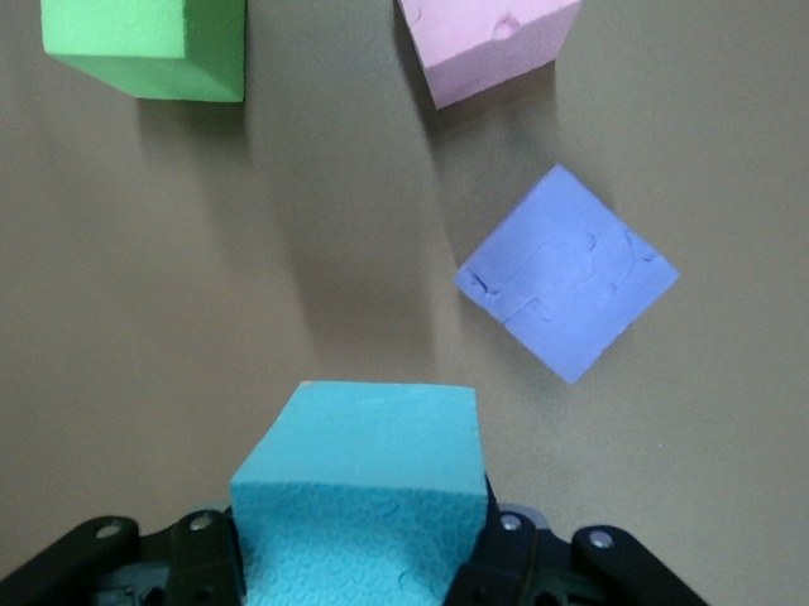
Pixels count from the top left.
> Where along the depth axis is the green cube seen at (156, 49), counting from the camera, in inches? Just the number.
7.4
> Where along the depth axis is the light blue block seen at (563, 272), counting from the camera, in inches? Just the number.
7.3
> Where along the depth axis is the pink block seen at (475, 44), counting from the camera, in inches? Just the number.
7.0
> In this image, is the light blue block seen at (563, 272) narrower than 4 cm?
no
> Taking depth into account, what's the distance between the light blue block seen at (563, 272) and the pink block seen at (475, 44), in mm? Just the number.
90
